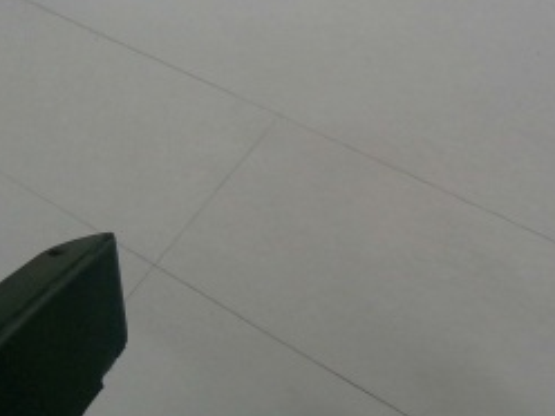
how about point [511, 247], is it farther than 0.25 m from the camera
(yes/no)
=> no
